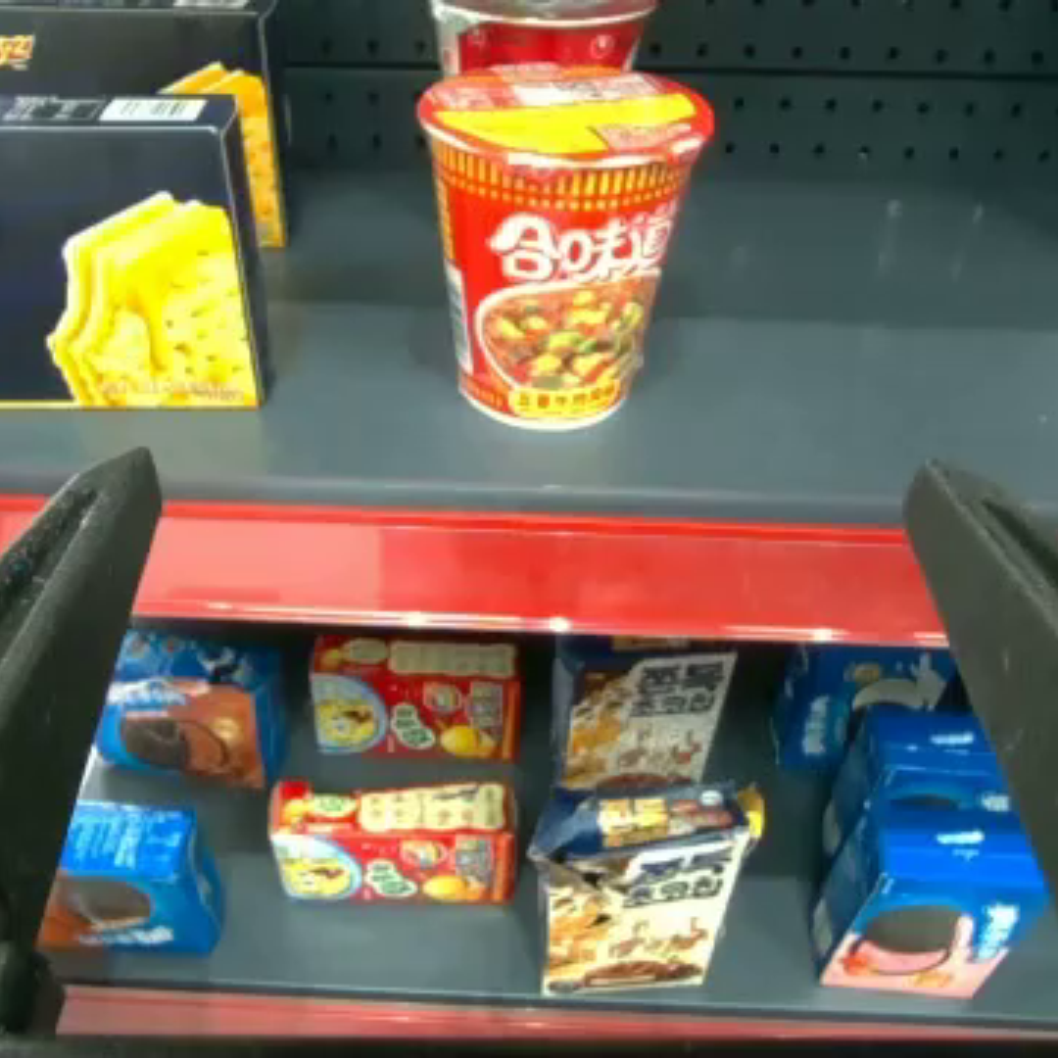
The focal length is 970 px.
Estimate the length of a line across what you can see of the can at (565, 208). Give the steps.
True size: about 11.3 cm
Edge pixels: (565, 69), (565, 427)
Apparent size = 427 - 69 = 358 px
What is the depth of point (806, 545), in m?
0.303
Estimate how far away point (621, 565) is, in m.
0.310
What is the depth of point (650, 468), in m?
0.303
